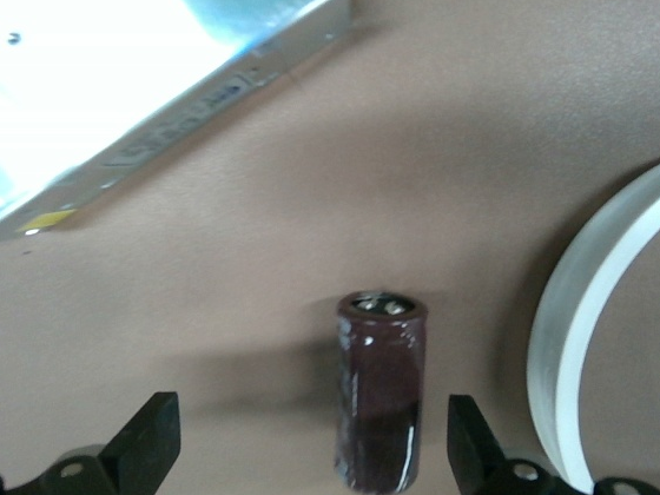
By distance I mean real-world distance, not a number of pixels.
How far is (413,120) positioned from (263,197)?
0.188 ft

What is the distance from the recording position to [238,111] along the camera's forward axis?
155 mm

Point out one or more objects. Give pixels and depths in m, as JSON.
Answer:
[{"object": "capacitor", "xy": [381, 413], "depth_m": 0.146}]

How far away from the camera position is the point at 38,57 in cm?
11.8

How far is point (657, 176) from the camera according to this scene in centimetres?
14.2

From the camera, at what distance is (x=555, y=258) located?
0.523 feet

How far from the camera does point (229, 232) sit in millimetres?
163

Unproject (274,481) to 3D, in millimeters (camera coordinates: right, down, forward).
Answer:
(-22, 92, 180)

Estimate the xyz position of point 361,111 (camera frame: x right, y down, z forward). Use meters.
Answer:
(0.011, -0.046, 0.153)

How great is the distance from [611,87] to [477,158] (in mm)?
49

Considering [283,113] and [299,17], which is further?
[283,113]

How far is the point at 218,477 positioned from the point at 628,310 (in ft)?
0.551

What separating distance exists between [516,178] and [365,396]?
0.089 m

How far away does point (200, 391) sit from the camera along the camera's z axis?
174 mm

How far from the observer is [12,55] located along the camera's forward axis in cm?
11.8

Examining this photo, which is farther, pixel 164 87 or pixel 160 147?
pixel 160 147

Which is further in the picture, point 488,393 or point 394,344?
point 488,393

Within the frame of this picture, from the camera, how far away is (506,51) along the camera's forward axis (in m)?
0.148
